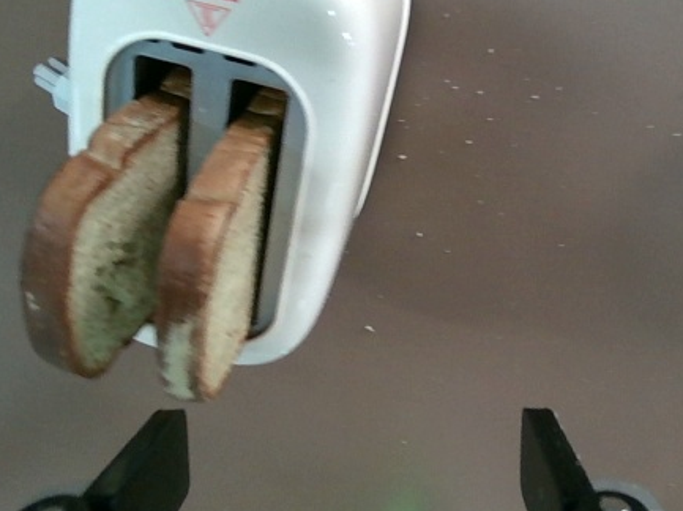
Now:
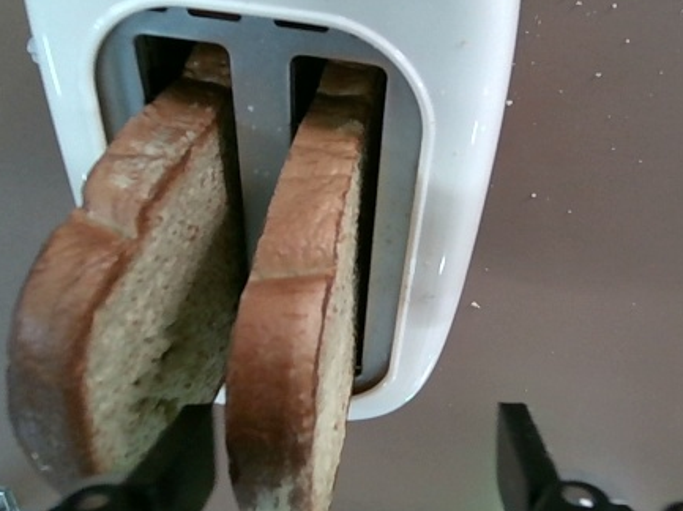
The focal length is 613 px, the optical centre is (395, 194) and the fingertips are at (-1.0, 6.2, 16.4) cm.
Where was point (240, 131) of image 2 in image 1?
[192, 125]
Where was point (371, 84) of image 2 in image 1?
[281, 106]
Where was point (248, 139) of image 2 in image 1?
[196, 131]
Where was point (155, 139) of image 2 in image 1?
[138, 118]
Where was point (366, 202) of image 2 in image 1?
[270, 184]
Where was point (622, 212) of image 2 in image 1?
[487, 255]
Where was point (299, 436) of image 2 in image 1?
[199, 286]
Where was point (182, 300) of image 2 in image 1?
[136, 229]
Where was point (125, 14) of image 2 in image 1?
[132, 41]
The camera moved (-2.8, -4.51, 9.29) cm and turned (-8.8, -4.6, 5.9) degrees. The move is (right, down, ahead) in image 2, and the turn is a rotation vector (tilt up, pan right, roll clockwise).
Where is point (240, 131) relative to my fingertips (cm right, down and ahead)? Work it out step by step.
In image 1: (192, 125)
Lens distortion: small
With the camera's turn undone = (192, 125) rotated by (8.8, 4.6, -5.9) degrees = (230, 49)
Shift in y = 49 − 131 = -82 px
Pixels from centre = 49 − 194 = -145 px
Depth = (focal length × move down − pixels from centre × move ahead) ÷ shift = (613 × (-4.51) − (-145) × 9.29) ÷ (-82) = (-2764.63 − (-1347.05)) ÷ (-82) = -1417.58 ÷ (-82) = 17.3 cm
Right of the camera = (x − centre x) × depth ÷ focal length = (240 − 395) × 17.3 ÷ 613 = -4.4 cm
Down from the camera = (y − centre y) × depth ÷ focal length = (131 − 194) × 17.3 ÷ 613 = -1.8 cm
From the fingertips = (right, down, depth) − fingertips = (-4.4, -1.8, 17.3) − (-1.0, 6.2, 16.4) = (-3.4, -8.0, 0.9) cm
Between the fingers? no
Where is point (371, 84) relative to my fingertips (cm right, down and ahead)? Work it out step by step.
In image 1: (281, 106)
Lens distortion: small
With the camera's turn undone = (281, 106) rotated by (8.8, 4.6, -5.9) degrees = (315, 19)
Shift in y = 19 − 84 = -65 px
Pixels from centre = 19 − 194 = -175 px
Depth = (focal length × move down − pixels from centre × move ahead) ÷ shift = (613 × (-4.51) − (-175) × 9.29) ÷ (-65) = (-2764.63 − (-1625.75)) ÷ (-65) = -1138.88 ÷ (-65) = 17.5 cm
Right of the camera = (x − centre x) × depth ÷ focal length = (371 − 395) × 17.5 ÷ 613 = -0.7 cm
Down from the camera = (y − centre y) × depth ÷ focal length = (84 − 194) × 17.5 ÷ 613 = -3.1 cm
From the fingertips = (right, down, depth) − fingertips = (-0.7, -3.1, 17.5) − (-1.0, 6.2, 16.4) = (0.3, -9.3, 1.1) cm
Between the fingers? no
